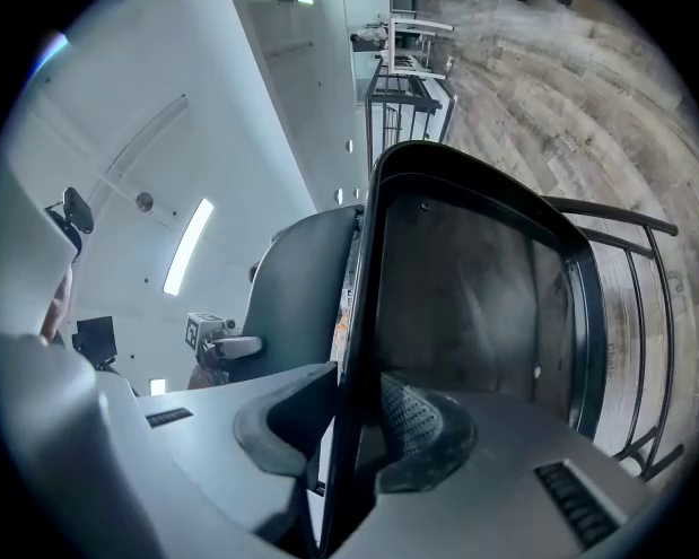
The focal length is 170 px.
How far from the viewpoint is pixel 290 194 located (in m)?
3.045

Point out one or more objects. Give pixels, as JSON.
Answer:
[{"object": "backrest", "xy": [303, 286]}]

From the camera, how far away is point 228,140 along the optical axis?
1.940 meters

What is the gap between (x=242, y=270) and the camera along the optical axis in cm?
334.4

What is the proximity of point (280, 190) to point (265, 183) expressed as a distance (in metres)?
0.304

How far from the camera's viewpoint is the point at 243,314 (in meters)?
3.480

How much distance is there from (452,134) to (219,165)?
3.516 meters

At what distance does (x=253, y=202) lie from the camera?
10.312 ft

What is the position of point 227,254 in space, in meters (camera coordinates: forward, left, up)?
(2.905, 2.342, 0.476)

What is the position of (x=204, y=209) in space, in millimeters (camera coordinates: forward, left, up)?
(1646, 1748, 841)

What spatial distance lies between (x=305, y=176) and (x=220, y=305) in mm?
2847

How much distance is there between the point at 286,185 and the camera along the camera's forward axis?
283.6 cm

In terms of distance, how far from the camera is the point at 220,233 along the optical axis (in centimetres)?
267.1

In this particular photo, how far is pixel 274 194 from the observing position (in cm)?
306.4
